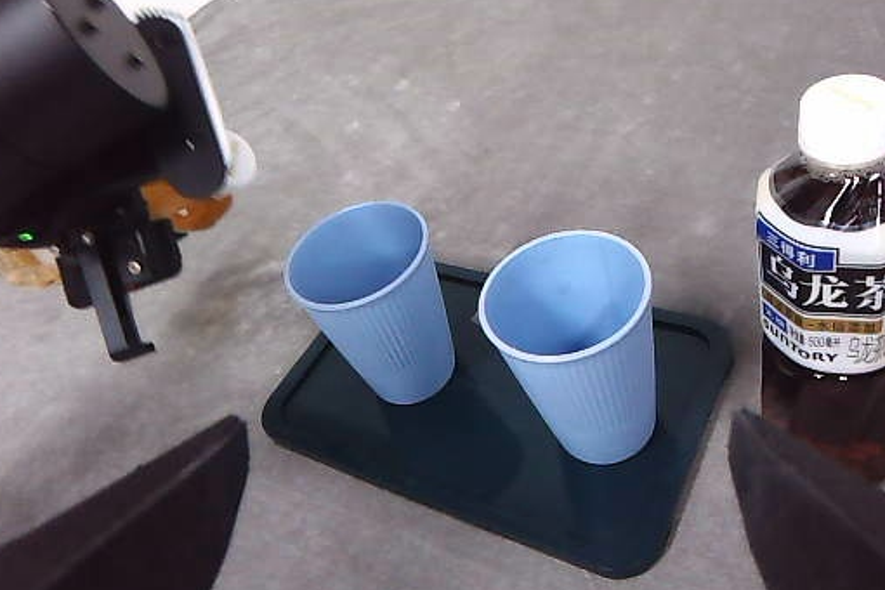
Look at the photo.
Vertical offset of the dark tray near (471,452) w.r.t. gripper axis, tool frame. Use a full sentence. Answer: Looking through the wrist camera, the vertical separation between the gripper's forward line and the dark tray near (471,452) is 19.5 cm down.
Vertical offset of the white ribbed cap near (849,110) w.r.t. gripper axis, tool frame. Use a full sentence. Answer: Looking through the wrist camera, the vertical separation between the gripper's forward line and the white ribbed cap near (849,110) is 2.2 cm up.
What's the sideways correction so the jaws line up with the white ribbed cap near (849,110)? Use a full sentence. Answer: To be in line with the white ribbed cap near (849,110), the fingertips should slide 11.9 cm to the right.
What is the distance between the camera and the dark oolong bottle near (845,209)? Use a full sentence. Answer: In camera coordinates, the dark oolong bottle near (845,209) has a depth of 26.8 cm.
